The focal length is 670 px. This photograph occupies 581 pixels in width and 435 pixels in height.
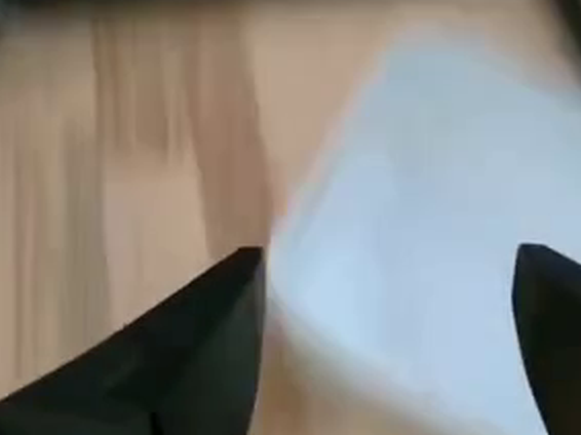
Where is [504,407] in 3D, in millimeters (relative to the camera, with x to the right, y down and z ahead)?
(82, 73, 254)

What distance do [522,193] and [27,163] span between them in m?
0.258

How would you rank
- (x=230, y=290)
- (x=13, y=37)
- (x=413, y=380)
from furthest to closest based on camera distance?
(x=13, y=37) → (x=413, y=380) → (x=230, y=290)

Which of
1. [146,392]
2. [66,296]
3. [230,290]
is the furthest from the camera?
[66,296]

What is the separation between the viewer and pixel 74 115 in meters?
0.372

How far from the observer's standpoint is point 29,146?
0.359 meters

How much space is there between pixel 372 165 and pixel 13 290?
0.599 feet

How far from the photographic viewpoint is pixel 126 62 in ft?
1.293

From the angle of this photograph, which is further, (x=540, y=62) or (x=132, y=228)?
(x=540, y=62)

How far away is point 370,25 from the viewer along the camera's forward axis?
0.430 metres

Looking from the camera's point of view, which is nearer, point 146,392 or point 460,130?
point 146,392

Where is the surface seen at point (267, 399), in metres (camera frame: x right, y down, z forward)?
(-0.010, 0.081, 0.302)

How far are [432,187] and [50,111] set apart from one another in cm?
21.7

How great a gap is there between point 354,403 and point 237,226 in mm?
106

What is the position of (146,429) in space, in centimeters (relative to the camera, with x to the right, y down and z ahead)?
(-1.2, 1.8, 5.7)

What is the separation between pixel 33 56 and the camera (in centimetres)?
39.0

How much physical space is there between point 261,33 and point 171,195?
0.134 meters

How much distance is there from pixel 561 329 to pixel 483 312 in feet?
0.657

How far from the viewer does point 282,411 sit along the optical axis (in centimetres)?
30.0

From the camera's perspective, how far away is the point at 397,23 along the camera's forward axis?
43.3cm

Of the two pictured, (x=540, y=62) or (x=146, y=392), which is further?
(x=540, y=62)

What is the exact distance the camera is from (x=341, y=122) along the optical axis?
388 millimetres

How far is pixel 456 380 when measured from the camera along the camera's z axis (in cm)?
26.1
